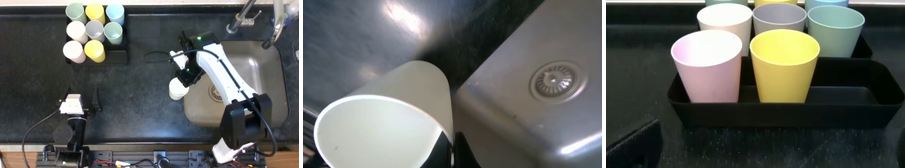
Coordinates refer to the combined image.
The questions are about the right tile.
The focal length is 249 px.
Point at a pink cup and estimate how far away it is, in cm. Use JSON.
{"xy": [708, 66], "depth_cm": 23.8}
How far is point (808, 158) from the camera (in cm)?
25.2
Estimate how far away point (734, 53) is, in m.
0.280
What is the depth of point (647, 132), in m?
0.090
